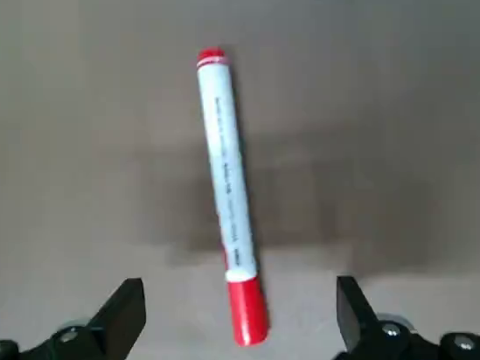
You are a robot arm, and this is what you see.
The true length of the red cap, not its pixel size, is 3 centimetres.
